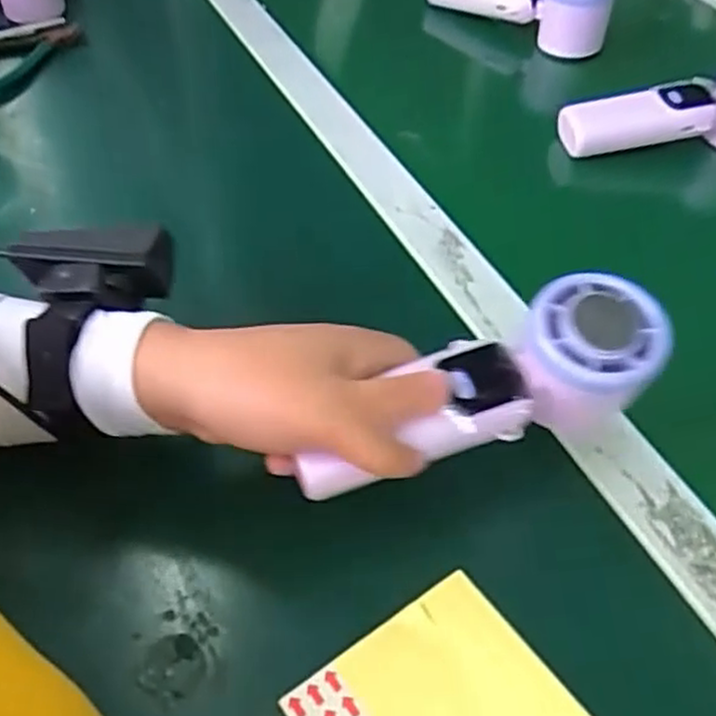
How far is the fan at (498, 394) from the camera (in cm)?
32.8
